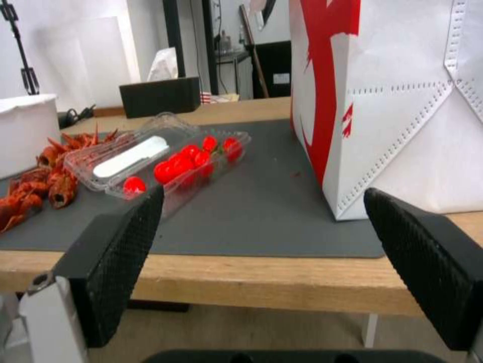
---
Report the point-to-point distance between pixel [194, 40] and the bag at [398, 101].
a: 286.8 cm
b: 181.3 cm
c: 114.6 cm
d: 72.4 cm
c
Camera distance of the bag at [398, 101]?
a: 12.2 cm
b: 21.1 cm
b
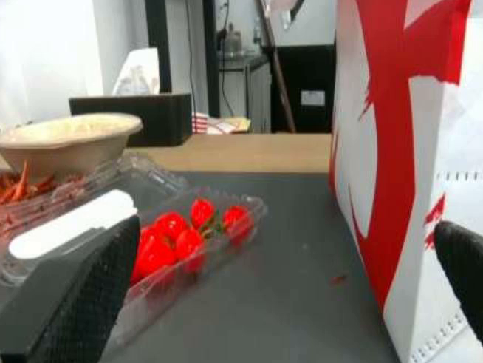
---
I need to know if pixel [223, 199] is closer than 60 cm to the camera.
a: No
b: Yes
b
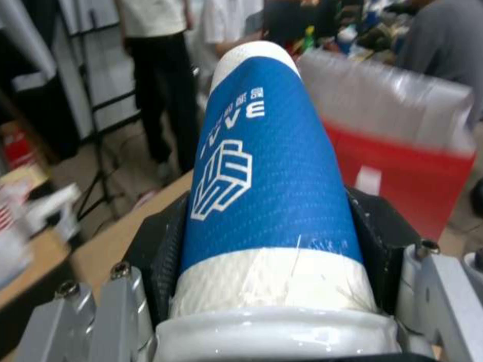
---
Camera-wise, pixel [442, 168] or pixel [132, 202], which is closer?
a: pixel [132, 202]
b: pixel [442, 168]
b
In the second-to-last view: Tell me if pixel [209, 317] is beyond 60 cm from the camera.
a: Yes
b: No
b
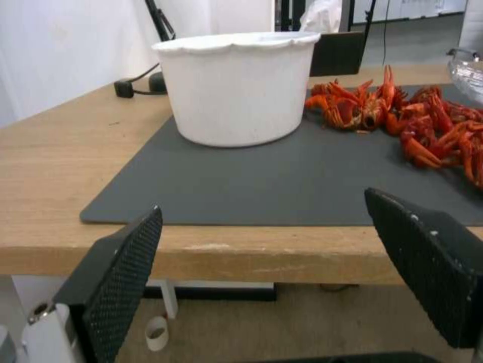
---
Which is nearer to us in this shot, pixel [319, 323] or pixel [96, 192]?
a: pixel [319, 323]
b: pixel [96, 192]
b
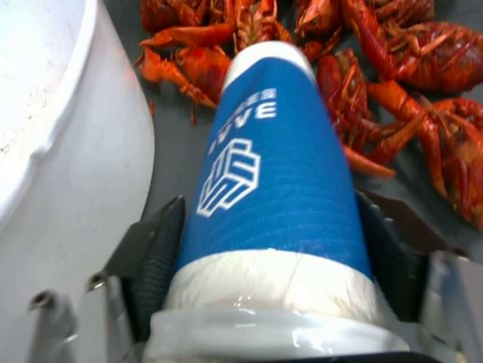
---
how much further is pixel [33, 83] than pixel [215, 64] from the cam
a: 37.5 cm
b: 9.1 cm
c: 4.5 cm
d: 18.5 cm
c
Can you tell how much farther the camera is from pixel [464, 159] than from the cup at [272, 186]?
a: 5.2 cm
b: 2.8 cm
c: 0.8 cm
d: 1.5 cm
b
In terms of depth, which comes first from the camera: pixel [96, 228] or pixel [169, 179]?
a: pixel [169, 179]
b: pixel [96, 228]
b
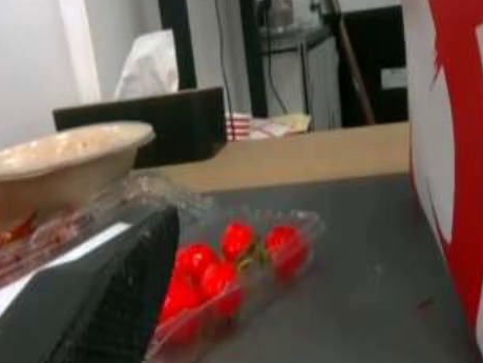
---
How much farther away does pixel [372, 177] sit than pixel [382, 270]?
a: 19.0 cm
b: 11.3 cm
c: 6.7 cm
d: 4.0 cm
a
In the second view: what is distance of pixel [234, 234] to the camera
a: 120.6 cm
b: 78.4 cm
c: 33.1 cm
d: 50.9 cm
c
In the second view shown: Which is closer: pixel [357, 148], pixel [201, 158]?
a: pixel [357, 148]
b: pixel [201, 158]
a
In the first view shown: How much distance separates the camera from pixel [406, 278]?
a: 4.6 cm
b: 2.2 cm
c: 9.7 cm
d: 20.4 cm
c
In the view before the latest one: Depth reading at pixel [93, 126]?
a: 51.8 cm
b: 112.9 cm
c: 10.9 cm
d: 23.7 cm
c
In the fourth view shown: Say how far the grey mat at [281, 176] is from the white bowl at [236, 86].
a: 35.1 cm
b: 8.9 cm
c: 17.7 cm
b
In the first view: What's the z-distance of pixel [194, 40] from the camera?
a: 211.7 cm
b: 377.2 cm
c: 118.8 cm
c
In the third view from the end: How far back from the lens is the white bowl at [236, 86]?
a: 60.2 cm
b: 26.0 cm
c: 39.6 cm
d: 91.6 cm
b
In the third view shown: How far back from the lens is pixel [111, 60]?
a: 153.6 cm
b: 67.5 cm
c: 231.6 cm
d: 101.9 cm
c
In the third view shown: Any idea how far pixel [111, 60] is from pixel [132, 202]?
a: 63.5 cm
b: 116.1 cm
b
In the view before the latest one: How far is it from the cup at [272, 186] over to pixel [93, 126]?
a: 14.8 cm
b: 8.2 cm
b
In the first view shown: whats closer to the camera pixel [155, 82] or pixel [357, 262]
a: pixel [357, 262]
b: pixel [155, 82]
a
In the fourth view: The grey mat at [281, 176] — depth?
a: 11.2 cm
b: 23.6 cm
b
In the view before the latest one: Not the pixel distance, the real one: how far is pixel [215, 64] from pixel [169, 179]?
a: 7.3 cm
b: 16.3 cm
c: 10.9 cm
a
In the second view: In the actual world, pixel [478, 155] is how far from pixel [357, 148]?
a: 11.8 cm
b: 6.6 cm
a
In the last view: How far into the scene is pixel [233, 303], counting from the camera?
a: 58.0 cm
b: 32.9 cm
b
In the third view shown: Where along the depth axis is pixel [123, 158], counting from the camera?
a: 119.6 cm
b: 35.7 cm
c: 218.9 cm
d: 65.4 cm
c
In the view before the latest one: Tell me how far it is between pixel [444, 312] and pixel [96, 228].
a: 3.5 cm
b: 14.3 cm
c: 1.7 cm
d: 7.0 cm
b
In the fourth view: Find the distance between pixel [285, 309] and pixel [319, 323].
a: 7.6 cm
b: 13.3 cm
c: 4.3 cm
b
